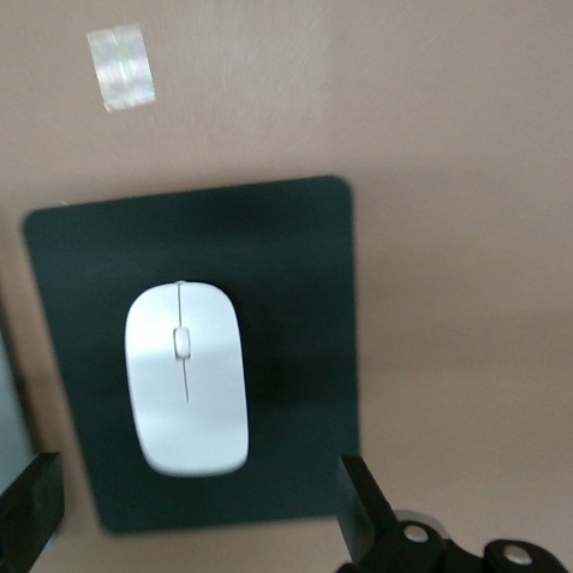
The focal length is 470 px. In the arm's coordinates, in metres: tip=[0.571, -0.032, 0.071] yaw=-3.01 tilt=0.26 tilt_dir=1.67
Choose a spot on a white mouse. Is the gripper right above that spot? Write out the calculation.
White mouse: at (183, 335)
Where the gripper would land: (212, 349)
Gap right in the image ≈ -0.015 m
Gap up in the image ≈ 0.008 m
Image right, in the arm's axes = (cos(yaw), sin(yaw)) = (cos(-3.01), sin(-3.01)) = (-0.991, -0.131)
Image up, in the arm's axes = (-sin(yaw), cos(yaw)) = (0.131, -0.991)
Move = gap right × image right + gap up × image up = -0.015 × (-0.991, -0.131) + 0.008 × (0.131, -0.991) = (0.016, -0.006) m
Goal = tip + move = (0.571, -0.032) + (0.016, -0.006) = (0.587, -0.038) m
Distance to move = √(0.016² + (-0.006)²) = 0.017 m
Lined up (within 0.02 m)? 0.017 < 0.02, so yes
